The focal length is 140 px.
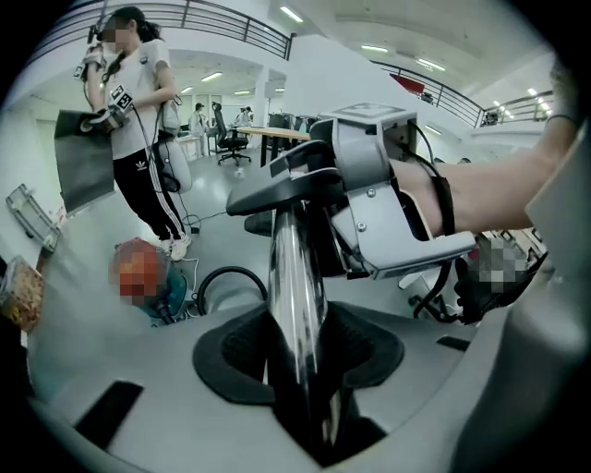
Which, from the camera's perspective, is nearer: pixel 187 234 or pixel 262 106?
pixel 187 234

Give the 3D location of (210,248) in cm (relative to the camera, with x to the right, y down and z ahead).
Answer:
(-68.2, 11.2, 102.4)

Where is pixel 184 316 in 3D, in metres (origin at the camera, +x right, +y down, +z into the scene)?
(-0.645, 0.481, 0.620)

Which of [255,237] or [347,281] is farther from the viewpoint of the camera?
[255,237]

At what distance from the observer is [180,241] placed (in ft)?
3.002

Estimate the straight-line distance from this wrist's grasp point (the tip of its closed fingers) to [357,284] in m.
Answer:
1.070

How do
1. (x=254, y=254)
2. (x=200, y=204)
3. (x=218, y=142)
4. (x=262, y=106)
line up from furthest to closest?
(x=262, y=106)
(x=218, y=142)
(x=200, y=204)
(x=254, y=254)

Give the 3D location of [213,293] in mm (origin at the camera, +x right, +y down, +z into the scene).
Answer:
(-518, 379, 783)

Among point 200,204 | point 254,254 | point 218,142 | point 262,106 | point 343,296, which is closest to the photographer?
point 343,296

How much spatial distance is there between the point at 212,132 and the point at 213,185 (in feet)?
6.927

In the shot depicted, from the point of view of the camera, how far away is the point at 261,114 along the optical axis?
3094 millimetres

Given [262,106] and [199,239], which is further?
[262,106]

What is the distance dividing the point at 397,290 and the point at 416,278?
198 millimetres

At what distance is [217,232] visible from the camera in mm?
1156

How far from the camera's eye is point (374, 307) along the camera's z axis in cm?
87.4

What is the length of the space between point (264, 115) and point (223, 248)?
399.2 cm

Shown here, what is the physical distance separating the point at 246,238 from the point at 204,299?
1.899 ft

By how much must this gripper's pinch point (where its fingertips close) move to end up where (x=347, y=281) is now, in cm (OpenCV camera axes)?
(39.9, 31.1, 90.1)

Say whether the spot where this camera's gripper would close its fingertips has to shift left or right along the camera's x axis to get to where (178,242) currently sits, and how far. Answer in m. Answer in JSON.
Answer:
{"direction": "left", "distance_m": 0.916}

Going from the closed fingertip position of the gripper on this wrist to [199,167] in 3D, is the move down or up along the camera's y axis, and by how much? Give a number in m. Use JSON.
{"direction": "up", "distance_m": 1.330}

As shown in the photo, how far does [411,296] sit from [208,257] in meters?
1.724

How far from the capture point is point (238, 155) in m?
2.511

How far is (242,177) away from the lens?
2.041 meters

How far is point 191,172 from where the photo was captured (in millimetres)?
2044

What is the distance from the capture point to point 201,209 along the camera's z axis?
4.436ft

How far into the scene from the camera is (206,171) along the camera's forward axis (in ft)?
6.940

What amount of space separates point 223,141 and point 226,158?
0.345m
